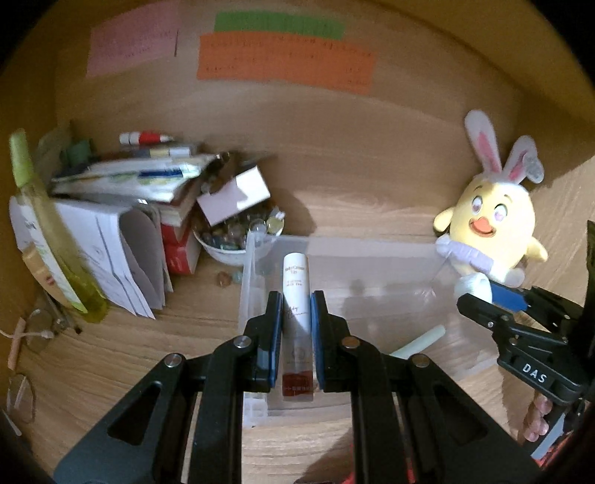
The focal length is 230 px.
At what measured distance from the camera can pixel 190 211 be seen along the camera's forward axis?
23.5 cm

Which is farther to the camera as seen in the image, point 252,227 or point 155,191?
point 252,227

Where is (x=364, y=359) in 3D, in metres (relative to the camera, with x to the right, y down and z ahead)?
(0.022, 0.039, 0.066)

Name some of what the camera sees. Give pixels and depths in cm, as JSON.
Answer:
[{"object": "white tube", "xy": [296, 298], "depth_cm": 11.3}]

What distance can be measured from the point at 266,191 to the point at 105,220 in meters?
0.157

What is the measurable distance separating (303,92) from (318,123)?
44mm

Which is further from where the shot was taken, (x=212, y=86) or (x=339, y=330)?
(x=212, y=86)

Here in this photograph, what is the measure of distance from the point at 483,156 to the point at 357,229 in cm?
26.0

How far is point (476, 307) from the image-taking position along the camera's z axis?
13.6 cm

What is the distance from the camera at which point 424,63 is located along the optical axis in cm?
20.0

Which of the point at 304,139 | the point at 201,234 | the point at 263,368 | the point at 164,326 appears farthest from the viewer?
the point at 304,139

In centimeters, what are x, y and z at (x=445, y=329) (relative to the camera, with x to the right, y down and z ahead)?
(17.8, 10.7, 21.7)

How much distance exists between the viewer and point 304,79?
0.720 feet

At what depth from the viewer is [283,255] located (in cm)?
22.7

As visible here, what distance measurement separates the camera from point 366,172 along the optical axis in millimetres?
307

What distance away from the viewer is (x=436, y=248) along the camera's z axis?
250 millimetres

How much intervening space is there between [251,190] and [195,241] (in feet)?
0.308

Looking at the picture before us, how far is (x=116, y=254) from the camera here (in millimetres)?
142
